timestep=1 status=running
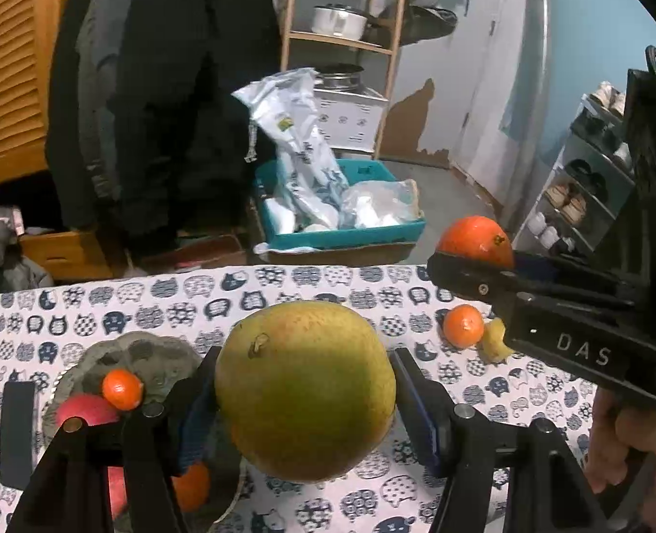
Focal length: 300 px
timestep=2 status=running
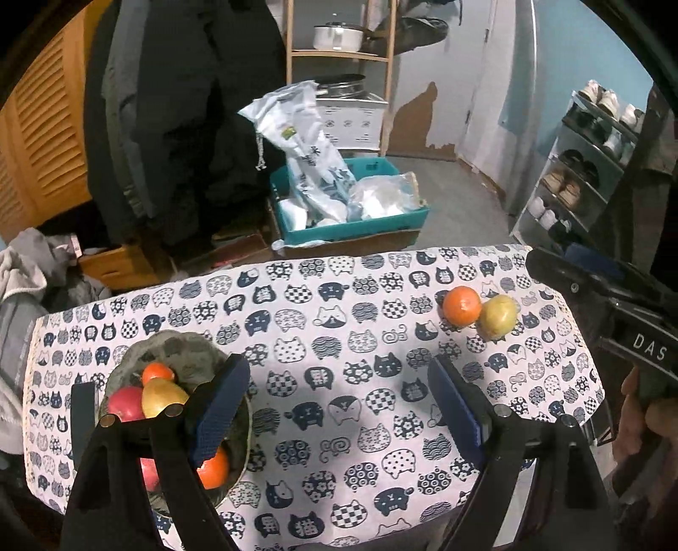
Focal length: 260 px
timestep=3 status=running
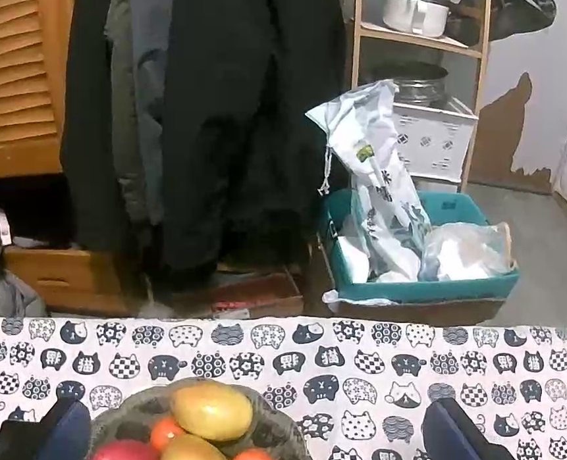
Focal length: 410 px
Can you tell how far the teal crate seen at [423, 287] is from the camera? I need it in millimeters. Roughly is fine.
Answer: 634 mm.
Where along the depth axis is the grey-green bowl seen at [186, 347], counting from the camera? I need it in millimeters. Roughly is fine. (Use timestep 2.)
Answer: 331 mm.
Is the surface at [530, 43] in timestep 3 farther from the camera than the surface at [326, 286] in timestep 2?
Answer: Yes.
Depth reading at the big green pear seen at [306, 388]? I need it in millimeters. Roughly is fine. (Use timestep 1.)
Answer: 78 mm.
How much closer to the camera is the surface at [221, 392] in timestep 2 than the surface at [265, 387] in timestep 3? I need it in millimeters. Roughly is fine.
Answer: 357 mm.
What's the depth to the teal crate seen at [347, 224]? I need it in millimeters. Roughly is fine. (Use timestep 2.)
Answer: 534 mm.
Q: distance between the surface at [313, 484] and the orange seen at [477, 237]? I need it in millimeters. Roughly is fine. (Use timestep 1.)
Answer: 259 mm.
